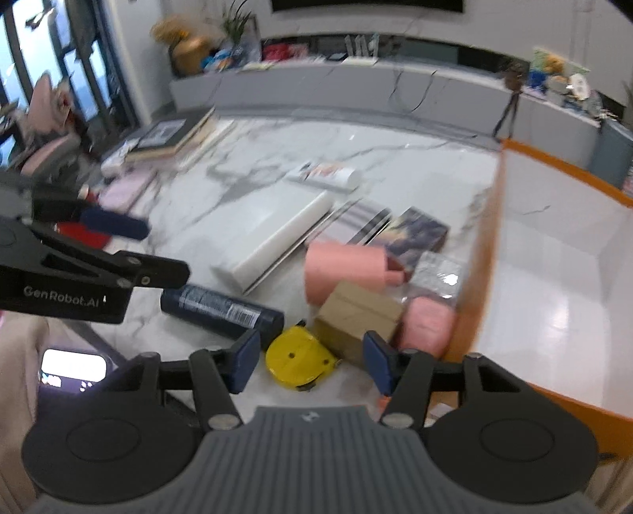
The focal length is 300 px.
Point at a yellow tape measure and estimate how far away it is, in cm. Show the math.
Pixel: (299, 361)
Edges: (276, 382), (318, 340)
Apparent size = √((318 − 276)² + (382 − 340)²) = 59 px
Actual size ≈ 5.0 cm
Depth = focal length × actual size / apparent size = 300 × 5.0 / 59 = 25.4 cm
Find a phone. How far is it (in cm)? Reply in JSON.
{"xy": [74, 369], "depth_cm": 15.3}
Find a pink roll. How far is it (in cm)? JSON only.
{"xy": [342, 269], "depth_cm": 25.4}
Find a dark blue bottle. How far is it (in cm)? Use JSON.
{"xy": [221, 306], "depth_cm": 26.4}
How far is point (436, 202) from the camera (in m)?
0.379
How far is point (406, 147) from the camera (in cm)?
48.6
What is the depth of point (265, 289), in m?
0.314
